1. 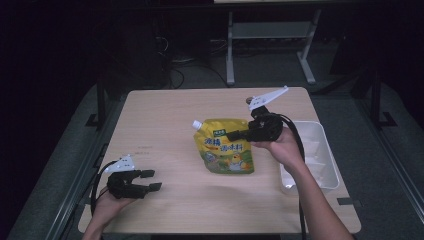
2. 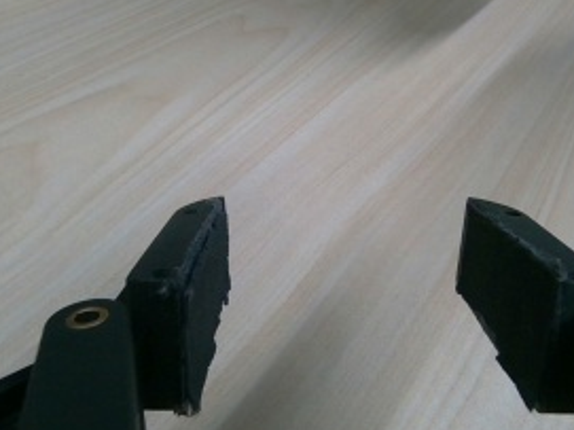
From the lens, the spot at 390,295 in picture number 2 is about 16.4 cm away.
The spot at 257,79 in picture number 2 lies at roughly 21.4 cm from the camera.
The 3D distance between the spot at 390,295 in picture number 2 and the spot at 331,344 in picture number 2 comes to 2.9 cm.
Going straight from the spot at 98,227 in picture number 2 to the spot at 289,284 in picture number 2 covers 6.9 cm.
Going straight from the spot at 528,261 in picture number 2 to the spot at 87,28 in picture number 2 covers 21.3 cm.
